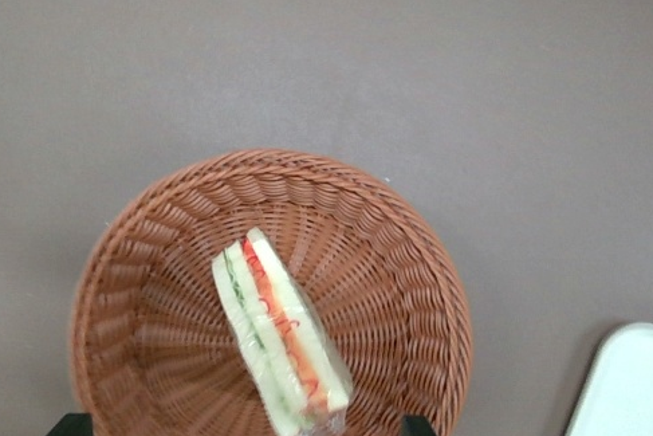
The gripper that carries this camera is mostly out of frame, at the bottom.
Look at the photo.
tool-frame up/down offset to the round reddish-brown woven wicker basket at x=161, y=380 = Down 3.5 in
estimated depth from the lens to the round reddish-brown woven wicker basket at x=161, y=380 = 16.6 in
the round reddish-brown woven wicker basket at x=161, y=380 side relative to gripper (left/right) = Left
